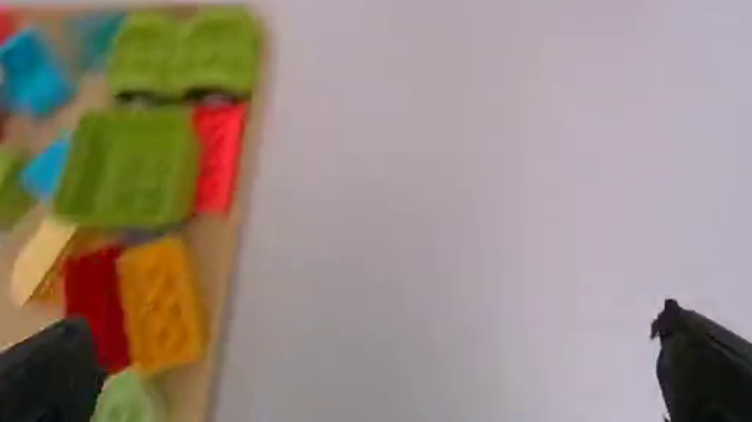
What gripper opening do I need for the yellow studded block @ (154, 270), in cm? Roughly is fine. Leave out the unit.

4

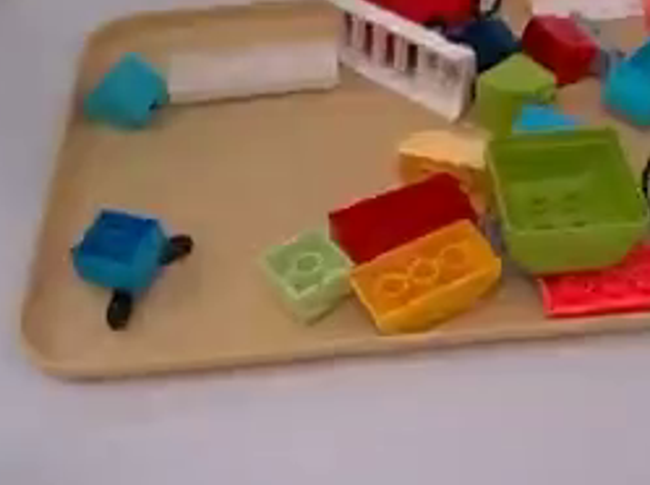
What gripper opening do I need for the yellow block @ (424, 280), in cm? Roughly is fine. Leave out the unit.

4

